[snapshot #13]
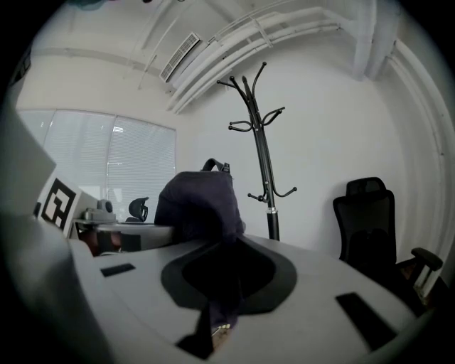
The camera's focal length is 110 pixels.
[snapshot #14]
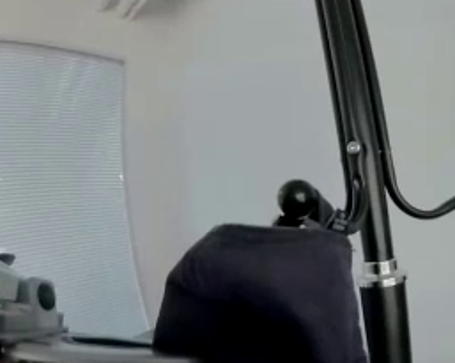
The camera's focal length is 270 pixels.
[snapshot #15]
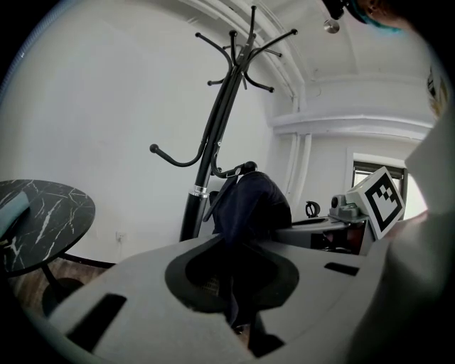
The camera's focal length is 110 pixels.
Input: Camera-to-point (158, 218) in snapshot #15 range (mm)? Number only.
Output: 761
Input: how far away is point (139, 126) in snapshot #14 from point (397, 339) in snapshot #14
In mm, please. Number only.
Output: 1948
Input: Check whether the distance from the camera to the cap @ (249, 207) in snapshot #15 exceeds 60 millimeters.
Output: yes
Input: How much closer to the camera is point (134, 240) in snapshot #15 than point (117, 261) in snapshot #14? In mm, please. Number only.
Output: 985
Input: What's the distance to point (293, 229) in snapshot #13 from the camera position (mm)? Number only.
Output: 905
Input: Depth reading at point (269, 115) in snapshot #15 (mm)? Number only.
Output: 1435
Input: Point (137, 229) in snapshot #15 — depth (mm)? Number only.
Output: 660
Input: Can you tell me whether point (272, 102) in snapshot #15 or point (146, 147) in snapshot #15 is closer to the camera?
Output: point (146, 147) in snapshot #15
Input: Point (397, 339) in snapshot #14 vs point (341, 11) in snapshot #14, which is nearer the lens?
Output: point (397, 339) in snapshot #14
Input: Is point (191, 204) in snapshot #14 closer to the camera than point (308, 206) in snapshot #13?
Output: no
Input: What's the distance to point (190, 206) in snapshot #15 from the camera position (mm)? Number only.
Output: 247
